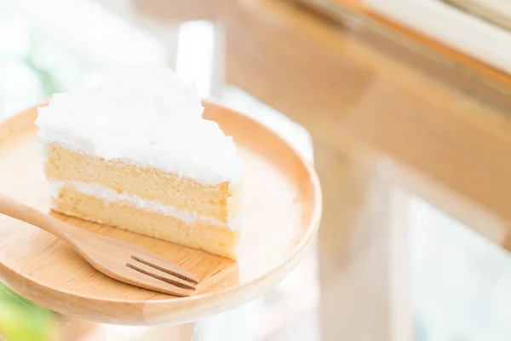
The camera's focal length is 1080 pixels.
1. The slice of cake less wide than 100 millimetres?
Yes
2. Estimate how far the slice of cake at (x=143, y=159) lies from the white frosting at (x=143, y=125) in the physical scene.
About 19 millimetres
